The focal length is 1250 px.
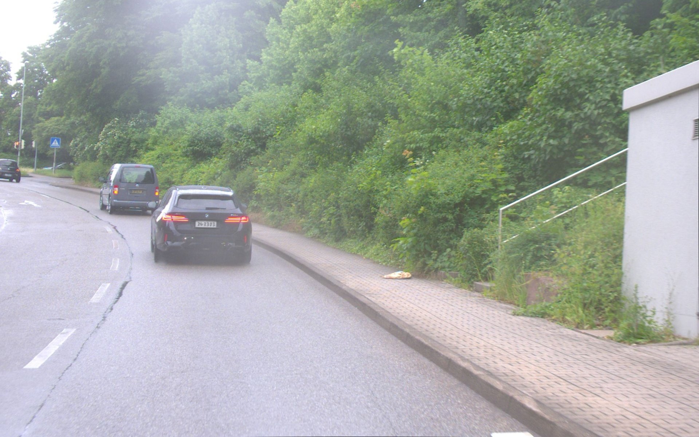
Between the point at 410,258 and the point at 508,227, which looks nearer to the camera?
the point at 508,227

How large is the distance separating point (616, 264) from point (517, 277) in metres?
2.18

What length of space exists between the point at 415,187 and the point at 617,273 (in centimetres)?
833

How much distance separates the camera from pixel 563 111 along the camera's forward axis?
2013cm

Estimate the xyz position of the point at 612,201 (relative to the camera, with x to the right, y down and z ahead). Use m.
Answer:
(3.47, -0.16, 16.31)

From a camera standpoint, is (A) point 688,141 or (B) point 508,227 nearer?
(A) point 688,141

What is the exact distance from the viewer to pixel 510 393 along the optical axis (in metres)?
8.78

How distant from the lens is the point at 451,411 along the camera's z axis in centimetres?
876

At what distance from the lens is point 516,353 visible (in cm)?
1095

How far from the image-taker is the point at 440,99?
25.5 m

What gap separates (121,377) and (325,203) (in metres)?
22.2

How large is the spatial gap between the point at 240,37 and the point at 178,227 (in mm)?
45101

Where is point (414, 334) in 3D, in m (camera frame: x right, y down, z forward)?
(0.69, 1.22, 12.67)

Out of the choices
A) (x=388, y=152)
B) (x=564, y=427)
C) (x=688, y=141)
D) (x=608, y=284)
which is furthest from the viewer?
(x=388, y=152)

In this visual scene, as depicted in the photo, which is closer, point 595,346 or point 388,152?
point 595,346

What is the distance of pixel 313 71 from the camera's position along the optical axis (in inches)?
2077

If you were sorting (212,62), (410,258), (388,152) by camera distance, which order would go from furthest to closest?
(212,62), (388,152), (410,258)

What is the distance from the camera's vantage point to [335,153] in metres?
33.2

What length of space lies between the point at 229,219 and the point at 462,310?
365 inches

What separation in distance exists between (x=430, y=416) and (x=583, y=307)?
582cm

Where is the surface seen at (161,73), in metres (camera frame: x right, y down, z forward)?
(-10.43, -7.89, 70.20)

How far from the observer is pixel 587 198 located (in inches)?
738

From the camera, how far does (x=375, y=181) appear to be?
1035 inches
